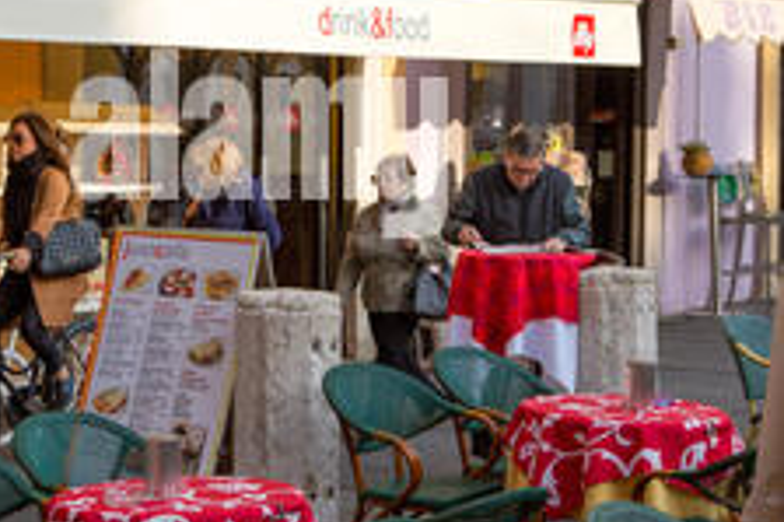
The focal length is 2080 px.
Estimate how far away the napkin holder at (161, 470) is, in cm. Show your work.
Endpoints: (163, 434), (163, 498)
True size ≈ 18.8 cm
Size in the image = 498 − 434 = 64 px
Distance = focal length × true size / size in the image = 2080 × 18.8 / 64 = 611.0 cm
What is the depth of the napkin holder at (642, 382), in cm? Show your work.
Endpoints: (642, 360), (642, 406)
True size ≈ 17.0 cm
Size in the image = 406 − 360 = 46 px
Distance = focal length × true size / size in the image = 2080 × 17.0 / 46 = 768.7 cm
